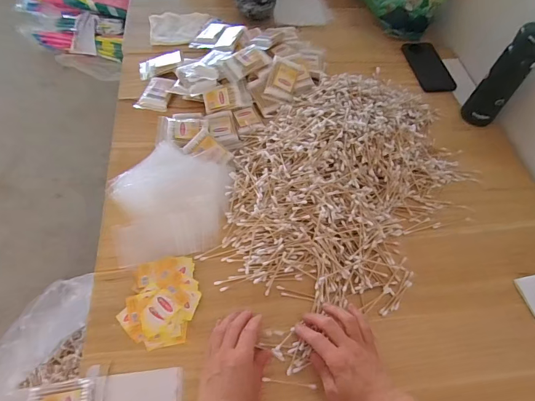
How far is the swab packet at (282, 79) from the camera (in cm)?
65.0
